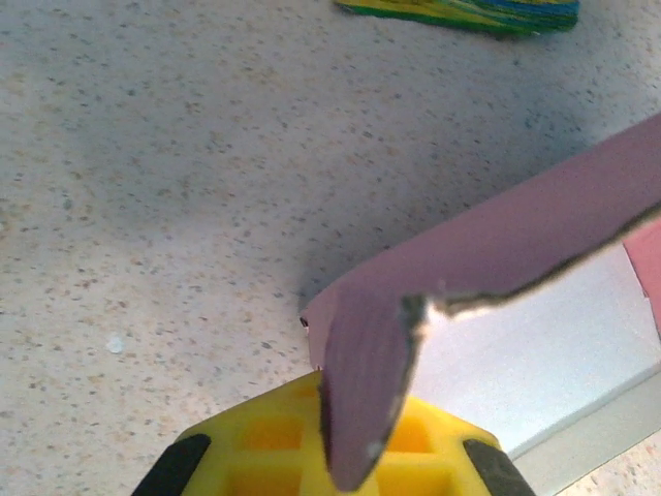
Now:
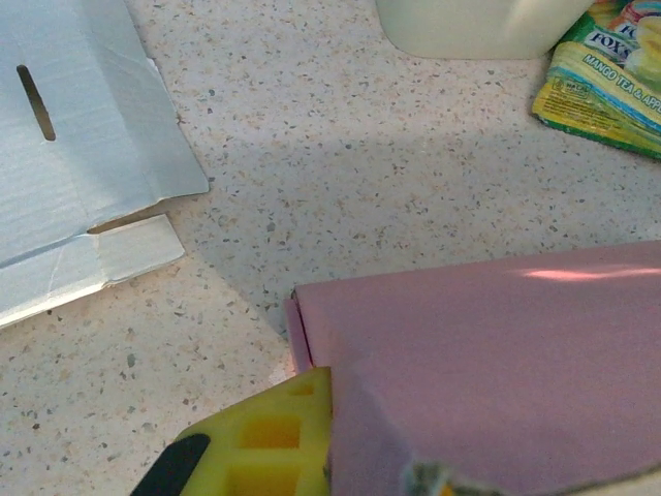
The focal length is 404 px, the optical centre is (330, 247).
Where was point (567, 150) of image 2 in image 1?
[379, 38]
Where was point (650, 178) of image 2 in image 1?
[470, 52]
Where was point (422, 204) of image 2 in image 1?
[224, 140]
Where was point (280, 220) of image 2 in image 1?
[76, 195]
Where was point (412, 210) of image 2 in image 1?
[215, 150]
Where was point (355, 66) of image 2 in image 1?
out of view
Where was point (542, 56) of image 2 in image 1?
out of view
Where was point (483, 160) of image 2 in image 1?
[286, 73]
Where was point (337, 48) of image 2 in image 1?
out of view
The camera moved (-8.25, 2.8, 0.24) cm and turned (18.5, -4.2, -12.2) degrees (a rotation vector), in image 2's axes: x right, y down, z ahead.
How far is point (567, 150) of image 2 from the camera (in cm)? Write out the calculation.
Match in image 1: (379, 38)
Lens distortion: small
Corrected for the turn = (379, 38) rotated by (-18.5, 4.2, 12.2) degrees = (430, 198)
Disparity in x = 430 − 567 = -137 px
Pixels from centre = 430 − 330 = 100 px
Depth = (focal length × move right − pixels from centre × move ahead) ÷ disparity = (404 × (-8.25) − 100 × 0.24) ÷ (-137) = (-3333 − 24) ÷ (-137) = -3357 ÷ (-137) = 24.5 cm
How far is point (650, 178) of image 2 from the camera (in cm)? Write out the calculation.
Match in image 1: (470, 52)
Lens distortion: small
Corrected for the turn = (470, 52) rotated by (-18.5, 4.2, 12.2) degrees = (514, 225)
Disparity in x = 514 − 650 = -136 px
Pixels from centre = 514 − 330 = 184 px
Depth = (focal length × move right − pixels from centre × move ahead) ÷ disparity = (404 × (-8.25) − 184 × 0.24) ÷ (-136) = (-3333 − 44.16) ÷ (-136) = -3377.16 ÷ (-136) = 24.8 cm
